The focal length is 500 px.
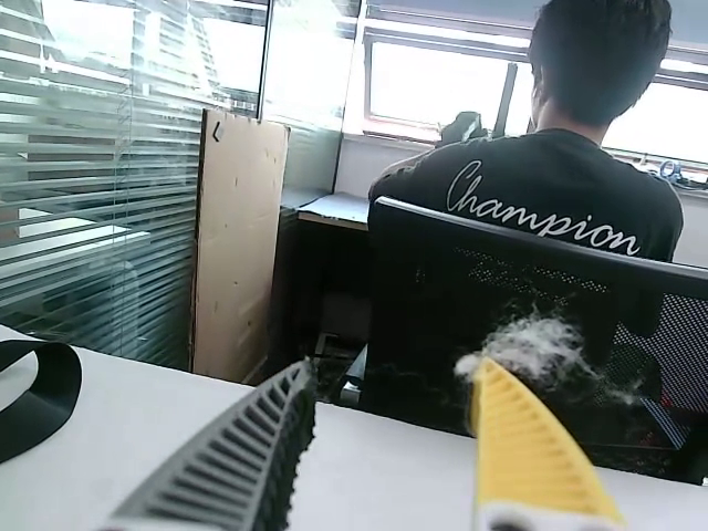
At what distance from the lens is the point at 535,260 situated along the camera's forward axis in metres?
0.481

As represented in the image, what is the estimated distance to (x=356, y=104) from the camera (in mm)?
2119

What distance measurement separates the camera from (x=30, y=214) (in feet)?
2.146

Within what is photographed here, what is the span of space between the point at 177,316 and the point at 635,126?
1.906m

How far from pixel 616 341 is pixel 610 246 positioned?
0.220 metres

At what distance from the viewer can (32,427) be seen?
363 millimetres

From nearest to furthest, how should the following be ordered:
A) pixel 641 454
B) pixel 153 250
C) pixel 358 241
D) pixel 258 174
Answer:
pixel 641 454
pixel 153 250
pixel 258 174
pixel 358 241

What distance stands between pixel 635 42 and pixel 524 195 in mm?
235

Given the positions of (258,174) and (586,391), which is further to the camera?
(258,174)

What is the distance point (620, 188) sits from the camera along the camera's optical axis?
0.710m

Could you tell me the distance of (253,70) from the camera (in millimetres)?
1120

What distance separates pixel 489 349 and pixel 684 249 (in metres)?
1.691

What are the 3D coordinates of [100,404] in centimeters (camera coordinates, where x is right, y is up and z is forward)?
(-21.5, -11.6, 42.3)

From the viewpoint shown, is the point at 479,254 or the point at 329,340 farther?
the point at 329,340

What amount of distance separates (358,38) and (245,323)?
1.271 meters

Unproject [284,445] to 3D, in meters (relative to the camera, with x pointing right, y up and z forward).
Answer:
(-0.015, -0.038, 0.107)

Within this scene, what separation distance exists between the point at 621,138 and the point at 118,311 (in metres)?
1.977

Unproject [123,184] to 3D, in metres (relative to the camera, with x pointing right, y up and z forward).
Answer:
(-0.367, 0.131, 0.793)

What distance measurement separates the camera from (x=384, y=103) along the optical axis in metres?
2.159

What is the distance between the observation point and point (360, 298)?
199.6 centimetres

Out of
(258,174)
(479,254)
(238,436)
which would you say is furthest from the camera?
(258,174)

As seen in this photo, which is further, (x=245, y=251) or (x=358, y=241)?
(x=358, y=241)

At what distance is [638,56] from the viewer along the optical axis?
65.7cm
